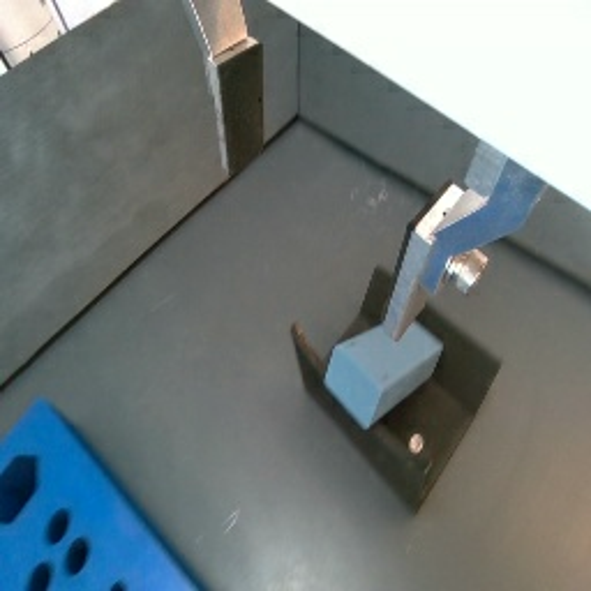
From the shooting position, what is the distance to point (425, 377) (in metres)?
0.29

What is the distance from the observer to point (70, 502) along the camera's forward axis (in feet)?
0.88

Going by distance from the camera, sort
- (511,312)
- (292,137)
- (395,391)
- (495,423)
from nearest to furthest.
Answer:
(395,391) → (495,423) → (511,312) → (292,137)

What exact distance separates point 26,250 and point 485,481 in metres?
0.49

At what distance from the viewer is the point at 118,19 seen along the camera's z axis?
0.44 m

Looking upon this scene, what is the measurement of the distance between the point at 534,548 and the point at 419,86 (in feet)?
0.90

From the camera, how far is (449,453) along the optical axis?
0.911 feet

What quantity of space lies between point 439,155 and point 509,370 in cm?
19.2

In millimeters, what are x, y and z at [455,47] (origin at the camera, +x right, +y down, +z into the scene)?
(32, -36, 69)

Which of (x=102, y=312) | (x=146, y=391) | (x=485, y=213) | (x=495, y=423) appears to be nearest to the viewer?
(x=485, y=213)

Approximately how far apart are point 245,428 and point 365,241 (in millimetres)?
201

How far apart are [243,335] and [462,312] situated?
8.48 inches

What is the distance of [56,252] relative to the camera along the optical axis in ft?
1.37

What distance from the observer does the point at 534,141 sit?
6.5cm

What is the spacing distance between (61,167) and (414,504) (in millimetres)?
451

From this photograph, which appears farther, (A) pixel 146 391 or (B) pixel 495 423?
(A) pixel 146 391

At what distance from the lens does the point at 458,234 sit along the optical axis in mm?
95

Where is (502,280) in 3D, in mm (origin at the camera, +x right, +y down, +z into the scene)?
(208, -13, 350)

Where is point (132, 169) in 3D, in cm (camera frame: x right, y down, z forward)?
(-19.4, -12.0, 44.8)

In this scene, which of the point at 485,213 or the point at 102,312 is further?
the point at 102,312

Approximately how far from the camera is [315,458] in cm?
30.3

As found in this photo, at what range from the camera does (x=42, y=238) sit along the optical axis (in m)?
0.41

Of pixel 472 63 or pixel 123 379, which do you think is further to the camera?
pixel 123 379
